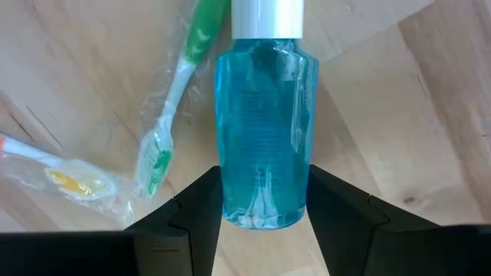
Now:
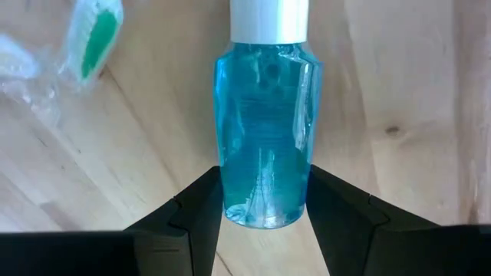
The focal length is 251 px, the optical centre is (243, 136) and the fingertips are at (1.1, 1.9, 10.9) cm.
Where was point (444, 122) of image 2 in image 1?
[457, 189]
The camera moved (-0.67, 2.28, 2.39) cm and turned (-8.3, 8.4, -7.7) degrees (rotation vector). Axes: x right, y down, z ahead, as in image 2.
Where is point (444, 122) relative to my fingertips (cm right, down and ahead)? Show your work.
Match in image 1: (457, 189)
Lens distortion: small
Without the rotation = (457, 189) rotated by (8.3, -8.4, 7.7) degrees = (391, 171)
Parallax in x = 391 - 444 = -53 px
Pixels from centre = 391 - 243 = 148 px
Depth = (focal length * move right - pixels from centre * move ahead) / parallax = (251 * (-0.67) - 148 * 2.39) / (-53) = (-168.17 - 353.72) / (-53) = -521.89 / (-53) = 9.8 cm
Right of the camera = (x - centre x) * depth / focal length = (444 - 243) * 9.8 / 251 = 7.8 cm
Down from the camera = (y - centre y) * depth / focal length = (122 - 136) * 9.8 / 251 = -0.5 cm
Offset = (right, down, depth) - fingertips = (7.8, -0.5, 9.8) - (1.1, 1.9, 10.9) = (6.7, -2.4, -1.1) cm
Between the fingers? no
